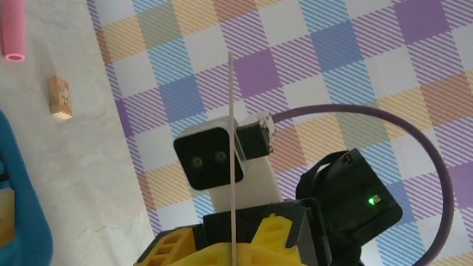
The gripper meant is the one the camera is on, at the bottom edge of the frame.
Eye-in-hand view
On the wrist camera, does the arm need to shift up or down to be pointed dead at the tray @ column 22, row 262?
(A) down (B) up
A
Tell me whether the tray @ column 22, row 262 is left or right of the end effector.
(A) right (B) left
B
